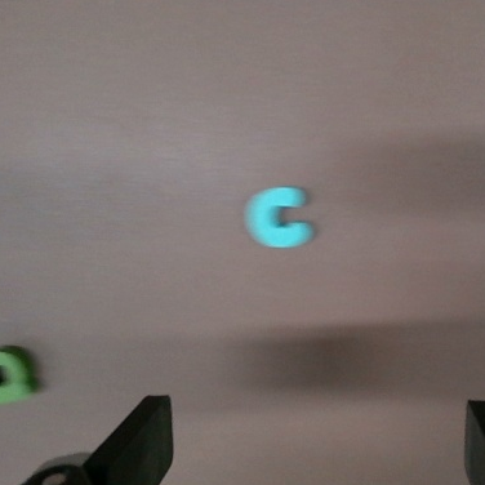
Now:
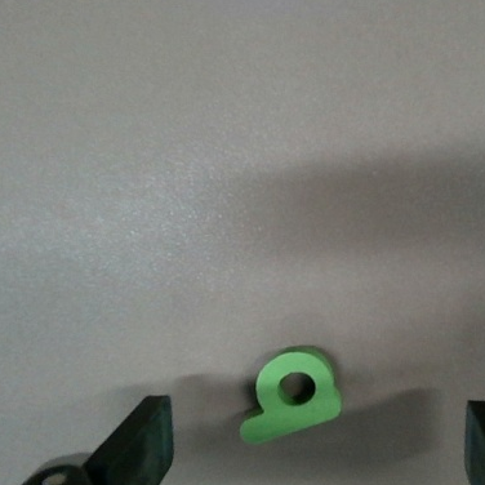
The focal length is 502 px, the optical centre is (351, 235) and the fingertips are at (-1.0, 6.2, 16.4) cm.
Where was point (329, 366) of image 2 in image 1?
[23, 363]
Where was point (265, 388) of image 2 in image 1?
out of view
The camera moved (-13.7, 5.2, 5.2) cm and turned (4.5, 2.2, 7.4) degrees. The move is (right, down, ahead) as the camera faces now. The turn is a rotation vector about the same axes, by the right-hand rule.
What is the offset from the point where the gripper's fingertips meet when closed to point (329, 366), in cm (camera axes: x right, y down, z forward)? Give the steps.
Match in image 1: (23, 363)
Lens distortion: small
Without the rotation = (23, 363) rotated by (-4.5, -2.2, -7.4) degrees = (8, 455)
Shift in x = 8 - 329 = -321 px
Pixels from centre = 8 - 351 = -343 px
Depth = (focal length * move right - pixels from centre * move ahead) / shift = (502 * (-13.7) - (-343) * 5.2) / (-321) = (-6877.4 - (-1783.6)) / (-321) = -5093.8 / (-321) = 15.9 cm
Right of the camera = (x - centre x) * depth / focal length = (329 - 351) * 15.9 / 502 = -0.7 cm
Down from the camera = (y - centre y) * depth / focal length = (366 - 235) * 15.9 / 502 = 4.1 cm
From the fingertips = (right, down, depth) - fingertips = (-0.7, 4.1, 15.9) - (-1.0, 6.2, 16.4) = (0.3, -2.1, -0.5) cm
Would the fingertips close on that exact spot? no
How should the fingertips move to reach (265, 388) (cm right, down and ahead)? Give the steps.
Match in image 1: out of view, so can't triangulate
Depth: about 15.4 cm
Right of the camera = (x - centre x) * depth / focal length = (265 - 351) * 15.4 / 502 = -2.6 cm
Down from the camera = (y - centre y) * depth / focal length = (388 - 235) * 15.4 / 502 = 4.7 cm
From the fingertips = (right, down, depth) - fingertips = (-2.6, 4.7, 15.4) - (-1.0, 6.2, 16.4) = (-1.6, -1.5, -1.0) cm
Would the fingertips close on that exact spot? maybe
